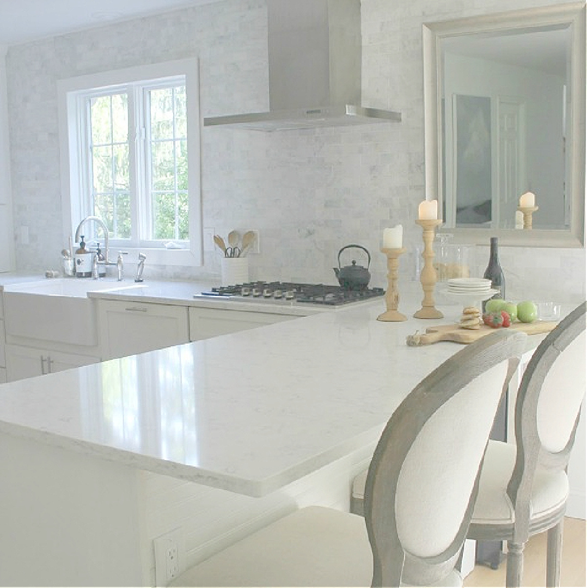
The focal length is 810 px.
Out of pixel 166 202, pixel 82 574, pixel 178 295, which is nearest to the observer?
pixel 82 574

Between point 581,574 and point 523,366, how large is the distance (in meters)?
0.82

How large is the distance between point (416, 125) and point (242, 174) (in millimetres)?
1137

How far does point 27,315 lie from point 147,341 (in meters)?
0.99

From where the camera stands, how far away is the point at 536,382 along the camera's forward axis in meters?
1.82

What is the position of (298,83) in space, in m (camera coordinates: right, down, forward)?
(0.03, -1.05, 4.08)

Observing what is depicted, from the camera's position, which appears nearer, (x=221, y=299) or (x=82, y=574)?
(x=82, y=574)

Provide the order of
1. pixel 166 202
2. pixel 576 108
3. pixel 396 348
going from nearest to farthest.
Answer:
pixel 396 348, pixel 576 108, pixel 166 202

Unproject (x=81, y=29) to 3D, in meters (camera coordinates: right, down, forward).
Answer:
(-1.37, -1.72, 5.27)

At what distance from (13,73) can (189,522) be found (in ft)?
16.1

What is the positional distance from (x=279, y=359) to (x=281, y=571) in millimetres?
805

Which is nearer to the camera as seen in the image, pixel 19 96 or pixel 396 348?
pixel 396 348

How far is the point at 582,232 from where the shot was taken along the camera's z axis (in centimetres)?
350

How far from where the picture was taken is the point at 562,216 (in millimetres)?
3549

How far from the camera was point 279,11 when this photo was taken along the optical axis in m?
4.11

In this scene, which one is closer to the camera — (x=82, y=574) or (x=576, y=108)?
(x=82, y=574)

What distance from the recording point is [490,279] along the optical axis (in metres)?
3.25

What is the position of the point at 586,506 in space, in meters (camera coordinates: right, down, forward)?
(1.26, 0.91, 3.50)

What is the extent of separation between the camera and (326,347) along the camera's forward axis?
2.48 meters

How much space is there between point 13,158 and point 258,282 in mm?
2572

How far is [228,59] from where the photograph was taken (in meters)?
4.63

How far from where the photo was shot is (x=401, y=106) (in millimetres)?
4012

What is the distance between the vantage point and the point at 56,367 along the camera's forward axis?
4.68 meters
